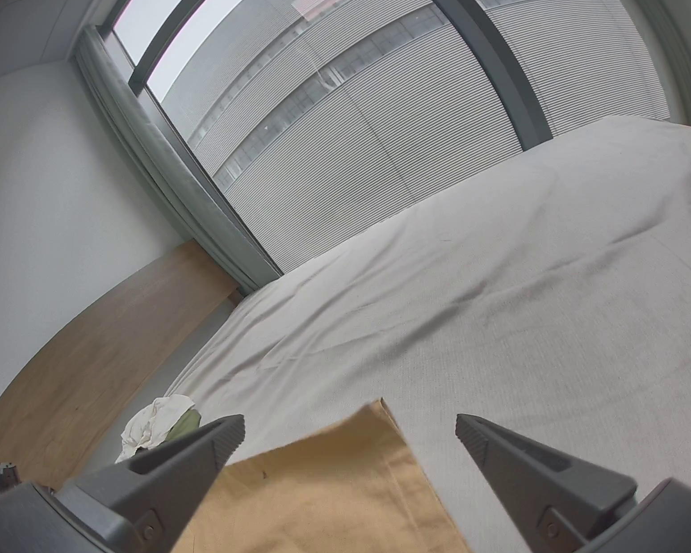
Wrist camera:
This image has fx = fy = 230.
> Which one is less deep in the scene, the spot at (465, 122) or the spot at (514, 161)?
spot at (514, 161)
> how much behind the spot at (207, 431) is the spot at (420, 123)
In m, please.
0.758
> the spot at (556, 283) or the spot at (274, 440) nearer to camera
spot at (556, 283)
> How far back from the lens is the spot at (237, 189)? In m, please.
1.146
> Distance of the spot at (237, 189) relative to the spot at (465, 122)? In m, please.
1.118
